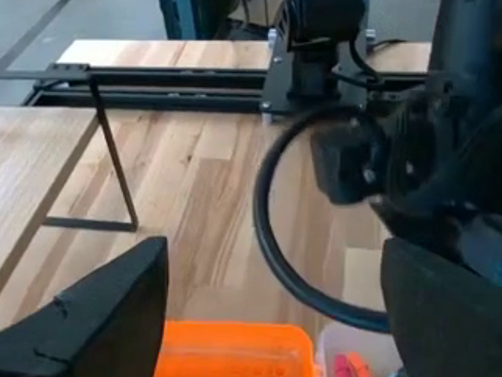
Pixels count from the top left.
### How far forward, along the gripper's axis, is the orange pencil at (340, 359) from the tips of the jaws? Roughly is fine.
About 21 cm.

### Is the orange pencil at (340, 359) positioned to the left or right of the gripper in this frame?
Right.

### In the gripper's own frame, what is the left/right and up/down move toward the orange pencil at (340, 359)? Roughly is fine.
Right by 7 cm; down by 20 cm.

